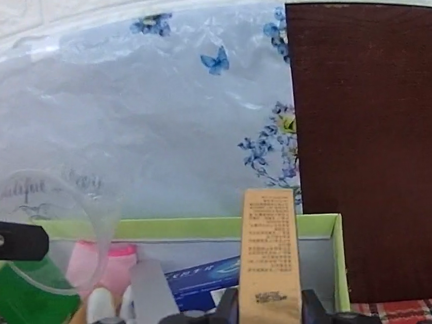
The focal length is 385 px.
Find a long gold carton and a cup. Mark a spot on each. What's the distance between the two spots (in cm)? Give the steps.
Long gold carton: at (269, 262), depth ≈ 14.1 cm
Cup: at (76, 222), depth ≈ 30.4 cm
Offset across the image ≈ 16.7 cm
Depth offset = 30.4 - 14.1 = 16.3 cm
Distance = √(offset across the image² + depth offset²) = √(16.7² + 16.3²) = 23.3 cm
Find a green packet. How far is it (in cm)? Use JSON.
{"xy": [29, 299], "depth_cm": 23.1}
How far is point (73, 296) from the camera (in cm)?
25.8
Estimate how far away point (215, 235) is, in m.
0.292
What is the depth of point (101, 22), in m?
0.247
